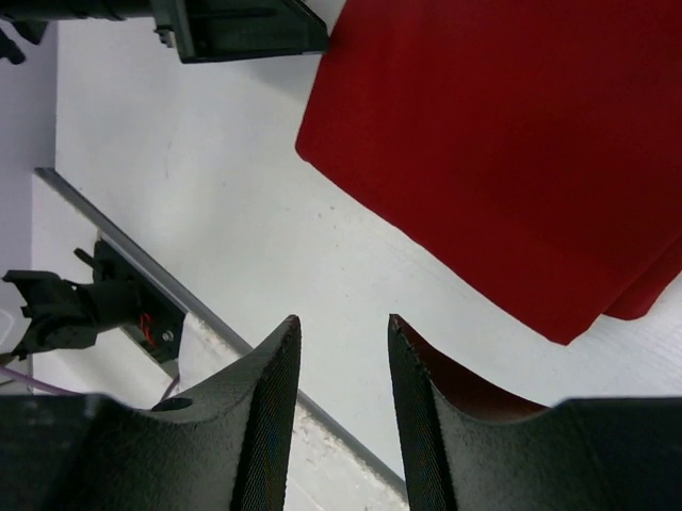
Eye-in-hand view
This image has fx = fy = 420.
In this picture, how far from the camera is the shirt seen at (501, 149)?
9.9 inches

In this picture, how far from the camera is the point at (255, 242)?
16.1 inches

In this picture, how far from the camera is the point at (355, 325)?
14.2 inches

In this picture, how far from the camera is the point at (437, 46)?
10.1 inches

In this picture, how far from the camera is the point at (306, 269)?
15.0 inches

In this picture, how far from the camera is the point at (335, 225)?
13.9 inches

